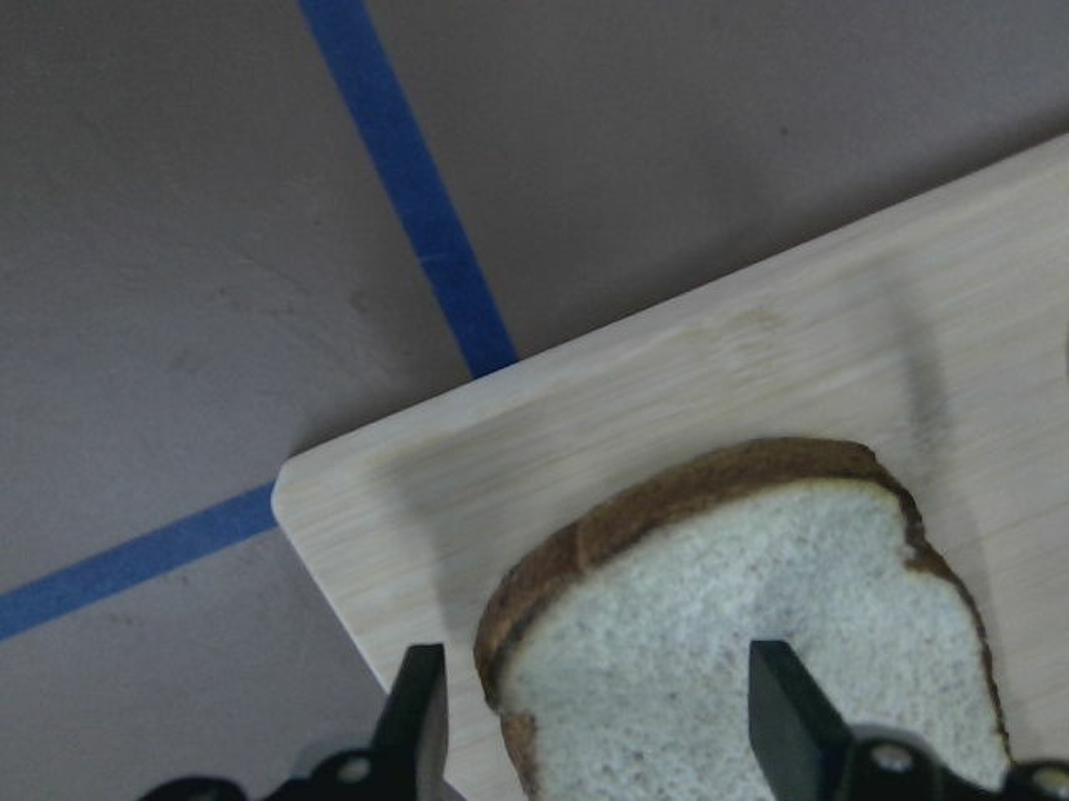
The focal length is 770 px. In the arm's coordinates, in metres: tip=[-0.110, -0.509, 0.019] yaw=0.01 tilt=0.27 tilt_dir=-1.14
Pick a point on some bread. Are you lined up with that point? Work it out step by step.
Bread: at (613, 638)
Spot straight below the gripper: (596, 685)
Error right in the picture ≈ 0.002 m
Error up in the picture ≈ 0.015 m
Picture right, in the arm's axes = (cos(yaw), sin(yaw)) = (cos(0.01), sin(0.01)) = (1.000, 0.010)
Picture up, in the arm's axes = (-sin(yaw), cos(yaw)) = (-0.010, 1.000)
Move = error right · picture right + error up · picture up = 0.002 · (1.000, 0.010) + 0.015 · (-0.010, 1.000) = (0.002, 0.015) m
New position = tip + move = (-0.110, -0.509) + (0.002, 0.015) = (-0.108, -0.494) m
Distance to move = √(0.002² + 0.015²) = 0.015 m
Lined up (within 0.02 m)? 0.015 < 0.02, so yes
